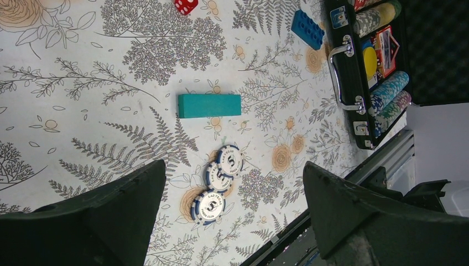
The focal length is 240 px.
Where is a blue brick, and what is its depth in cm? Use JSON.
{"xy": [305, 27], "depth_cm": 35.6}
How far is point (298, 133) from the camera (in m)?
0.376
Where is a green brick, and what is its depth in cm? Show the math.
Position in the image: (199, 105)
Edge pixels: (209, 94), (209, 116)
Apparent span = 116 − 94 = 22 px
True span ≈ 2.4 cm
Depth = focal length × true span / apparent span = 240 × 2.4 / 22 = 26.2 cm
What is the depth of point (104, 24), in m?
0.209
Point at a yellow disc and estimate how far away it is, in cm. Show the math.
Position in the image: (370, 58)
Edge pixels: (368, 47), (373, 75)
Apparent span = √((373 − 368)² + (75 − 47)²) = 28 px
True span ≈ 5.1 cm
Depth = focal length × true span / apparent span = 240 × 5.1 / 28 = 43.7 cm
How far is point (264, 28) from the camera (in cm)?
32.1
